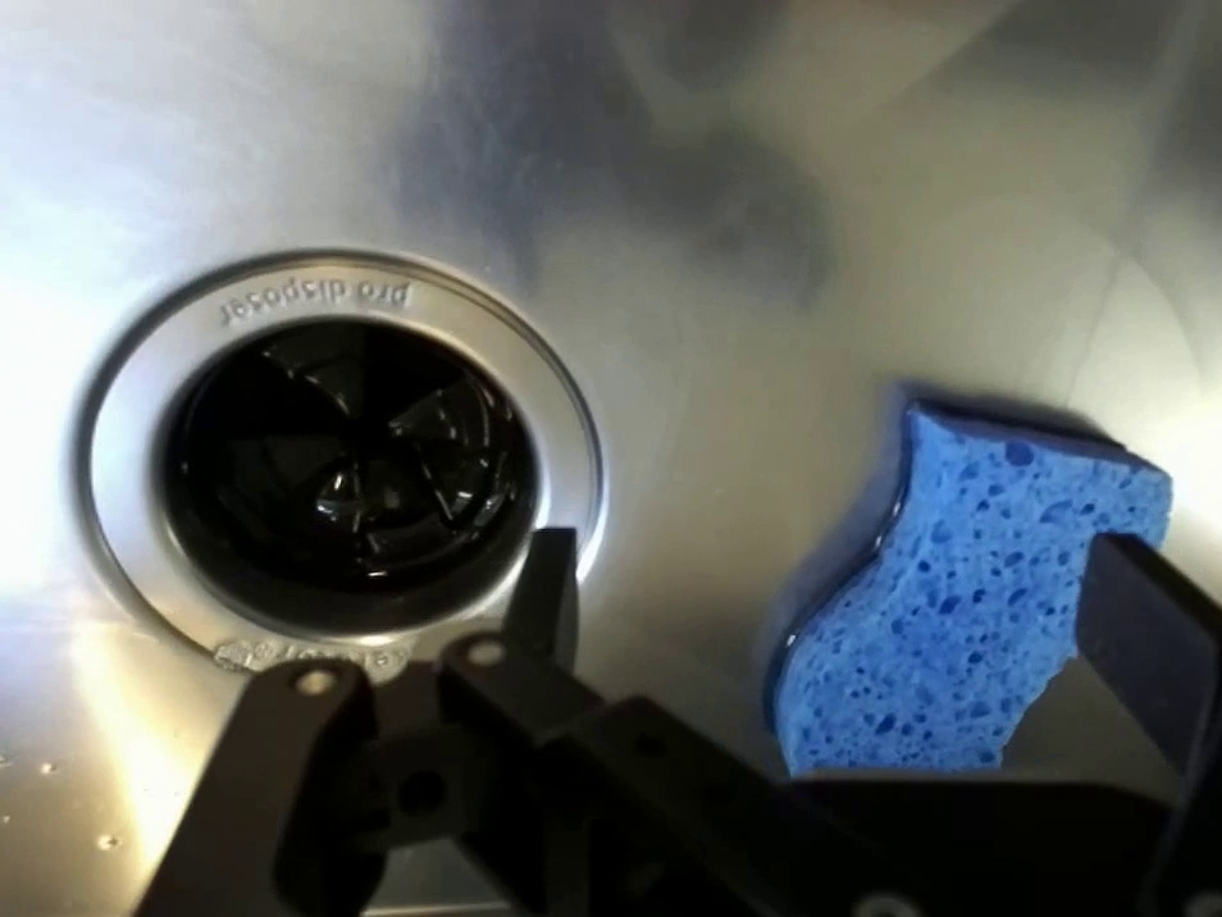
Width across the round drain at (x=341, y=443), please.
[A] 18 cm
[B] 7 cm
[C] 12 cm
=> C
